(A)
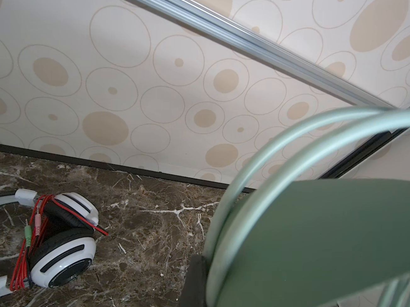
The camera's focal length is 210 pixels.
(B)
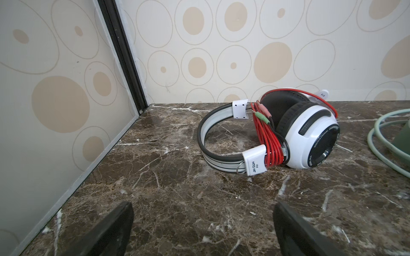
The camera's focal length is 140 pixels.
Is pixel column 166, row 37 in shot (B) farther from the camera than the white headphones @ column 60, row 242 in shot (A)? Yes
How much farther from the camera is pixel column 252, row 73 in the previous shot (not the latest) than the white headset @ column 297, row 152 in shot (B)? 26.3 centimetres
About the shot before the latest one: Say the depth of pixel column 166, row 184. Roughly 62.2 centimetres
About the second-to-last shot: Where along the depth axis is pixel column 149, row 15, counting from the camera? Roughly 35.8 centimetres
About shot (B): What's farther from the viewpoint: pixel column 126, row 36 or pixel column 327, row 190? Pixel column 126, row 36
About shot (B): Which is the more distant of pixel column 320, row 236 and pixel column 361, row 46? Pixel column 361, row 46
